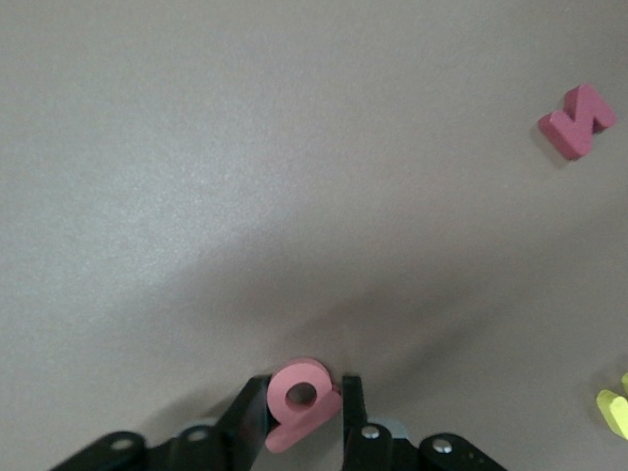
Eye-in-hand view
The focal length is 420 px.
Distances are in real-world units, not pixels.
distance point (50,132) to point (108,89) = 26 mm.
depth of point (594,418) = 168 mm.
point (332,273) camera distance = 160 mm.
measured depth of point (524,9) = 172 mm.
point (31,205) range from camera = 150 mm.
